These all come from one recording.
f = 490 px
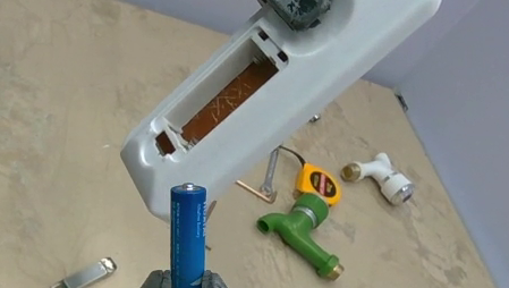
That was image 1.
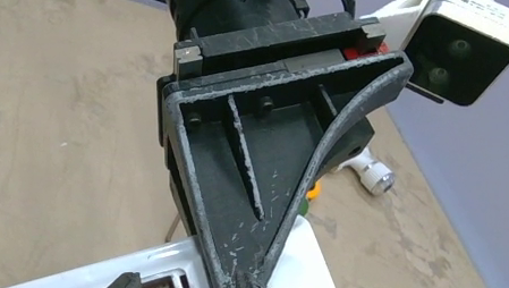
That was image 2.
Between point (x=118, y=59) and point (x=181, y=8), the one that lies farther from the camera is point (x=118, y=59).
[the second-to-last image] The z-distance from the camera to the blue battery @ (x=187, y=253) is 0.134 m.
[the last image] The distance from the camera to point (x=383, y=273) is 0.586 m.
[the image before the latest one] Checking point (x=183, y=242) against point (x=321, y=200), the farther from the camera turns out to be point (x=321, y=200).
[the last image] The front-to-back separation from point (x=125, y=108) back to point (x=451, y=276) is 0.117 m.
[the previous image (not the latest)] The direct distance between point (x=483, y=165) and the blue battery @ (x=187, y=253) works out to 0.778 m.
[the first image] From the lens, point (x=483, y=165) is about 0.816 m away.
